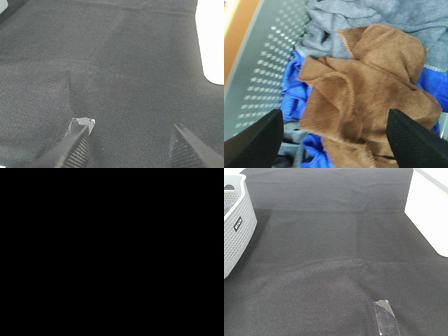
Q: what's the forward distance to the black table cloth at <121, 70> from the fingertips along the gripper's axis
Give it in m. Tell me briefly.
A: 0.275 m along the approach axis.
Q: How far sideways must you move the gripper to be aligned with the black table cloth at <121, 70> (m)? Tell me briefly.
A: My estimate is 0.010 m left.
